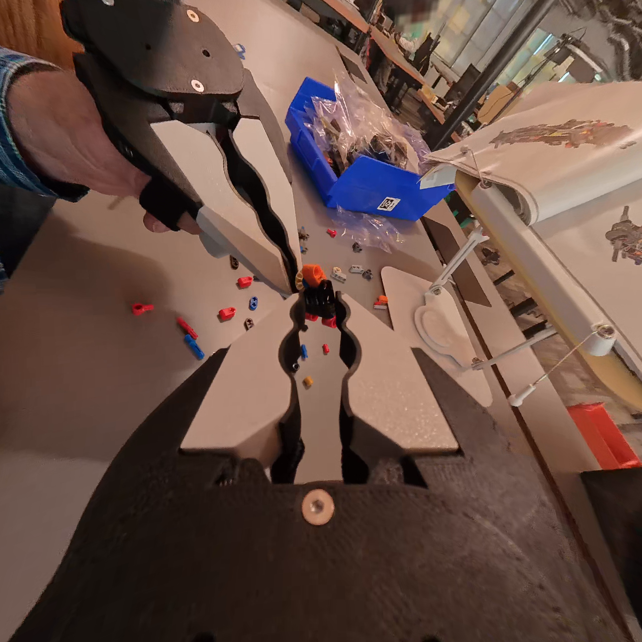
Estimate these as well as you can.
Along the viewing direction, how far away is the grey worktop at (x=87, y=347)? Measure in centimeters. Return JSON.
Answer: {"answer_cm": 20.1}
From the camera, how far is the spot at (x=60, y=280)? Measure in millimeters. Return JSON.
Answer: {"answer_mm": 216}
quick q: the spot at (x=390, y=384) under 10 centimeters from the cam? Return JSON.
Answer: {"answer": true}
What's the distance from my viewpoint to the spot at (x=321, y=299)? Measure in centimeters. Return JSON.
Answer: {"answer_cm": 14.5}
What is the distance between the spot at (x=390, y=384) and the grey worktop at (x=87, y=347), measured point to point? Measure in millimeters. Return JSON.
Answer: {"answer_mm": 230}
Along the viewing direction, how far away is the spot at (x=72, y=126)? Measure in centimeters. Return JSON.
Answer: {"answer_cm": 14.2}
